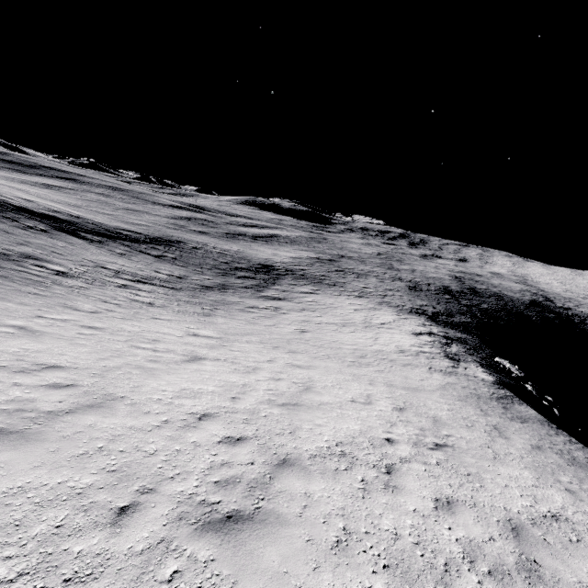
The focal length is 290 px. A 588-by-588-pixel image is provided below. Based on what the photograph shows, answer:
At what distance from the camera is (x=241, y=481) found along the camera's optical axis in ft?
15.9

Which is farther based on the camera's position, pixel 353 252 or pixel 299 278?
pixel 353 252

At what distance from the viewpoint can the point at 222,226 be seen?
7181cm

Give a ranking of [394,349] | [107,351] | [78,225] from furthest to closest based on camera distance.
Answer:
[78,225] → [394,349] → [107,351]

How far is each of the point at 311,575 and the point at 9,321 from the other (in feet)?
38.0

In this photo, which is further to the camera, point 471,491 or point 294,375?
point 294,375

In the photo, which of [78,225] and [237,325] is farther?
[78,225]

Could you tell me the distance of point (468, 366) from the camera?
1806 centimetres

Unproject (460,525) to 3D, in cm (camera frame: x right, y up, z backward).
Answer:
(279, -387, -493)

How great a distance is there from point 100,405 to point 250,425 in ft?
10.5

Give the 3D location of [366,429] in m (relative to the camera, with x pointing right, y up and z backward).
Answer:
(1.90, -3.56, -7.73)

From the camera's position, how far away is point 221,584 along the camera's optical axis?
320cm

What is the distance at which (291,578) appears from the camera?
344cm

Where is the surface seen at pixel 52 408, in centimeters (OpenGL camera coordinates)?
(-468, -222, -570)

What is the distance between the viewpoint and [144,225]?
44688mm

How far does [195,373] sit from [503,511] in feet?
26.6

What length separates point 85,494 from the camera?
3.95 meters

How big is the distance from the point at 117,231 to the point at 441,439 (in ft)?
127

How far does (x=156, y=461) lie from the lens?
4891mm

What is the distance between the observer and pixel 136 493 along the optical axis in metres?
4.14

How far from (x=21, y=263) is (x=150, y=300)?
23.9ft

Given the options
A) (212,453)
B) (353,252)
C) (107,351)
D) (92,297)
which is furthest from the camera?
(353,252)

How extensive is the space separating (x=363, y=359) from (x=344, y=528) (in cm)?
1115
